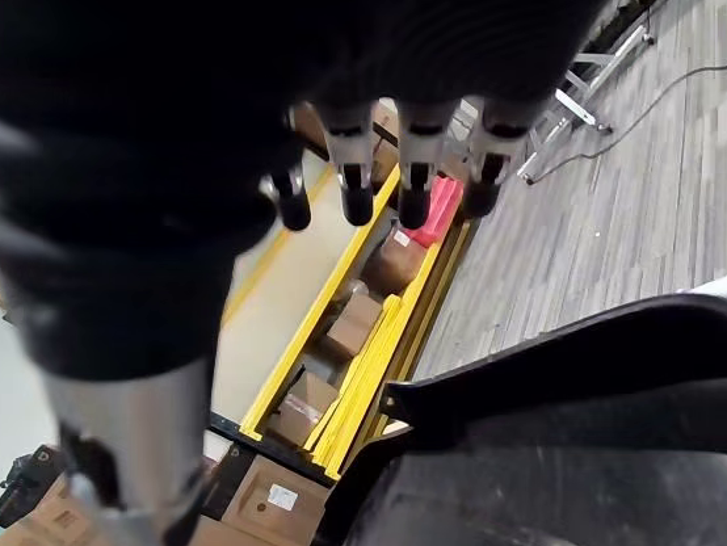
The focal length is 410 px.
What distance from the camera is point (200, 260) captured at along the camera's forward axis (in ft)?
0.201

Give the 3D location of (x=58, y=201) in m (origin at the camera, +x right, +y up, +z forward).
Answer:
(-0.037, 0.009, 0.051)

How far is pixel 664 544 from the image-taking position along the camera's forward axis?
134 mm

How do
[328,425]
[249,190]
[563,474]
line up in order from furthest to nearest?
[328,425], [563,474], [249,190]

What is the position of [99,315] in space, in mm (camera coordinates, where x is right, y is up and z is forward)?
(-38, -6, 58)

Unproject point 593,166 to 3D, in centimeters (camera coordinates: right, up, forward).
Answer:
(82.1, 37.7, 153.6)

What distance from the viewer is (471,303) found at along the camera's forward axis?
180.8cm

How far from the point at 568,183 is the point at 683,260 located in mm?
776

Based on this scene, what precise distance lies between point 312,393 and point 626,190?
1281 mm

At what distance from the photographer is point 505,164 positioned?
0.464 ft

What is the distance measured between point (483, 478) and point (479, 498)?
0.010 metres

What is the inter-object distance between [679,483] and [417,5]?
0.558 ft

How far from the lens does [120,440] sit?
77 millimetres

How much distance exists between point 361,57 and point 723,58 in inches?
63.51

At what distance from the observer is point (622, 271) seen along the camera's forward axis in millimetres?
1076

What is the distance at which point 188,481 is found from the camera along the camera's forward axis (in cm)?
9.7

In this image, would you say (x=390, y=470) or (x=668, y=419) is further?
(x=390, y=470)

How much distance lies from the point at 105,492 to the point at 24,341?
45 mm

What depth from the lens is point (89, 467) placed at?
0.081m

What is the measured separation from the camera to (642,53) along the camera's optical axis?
1.709 meters

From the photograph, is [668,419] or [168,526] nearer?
[168,526]

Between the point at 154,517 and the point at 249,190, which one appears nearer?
the point at 249,190

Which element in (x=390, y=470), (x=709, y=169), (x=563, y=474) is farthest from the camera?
(x=709, y=169)
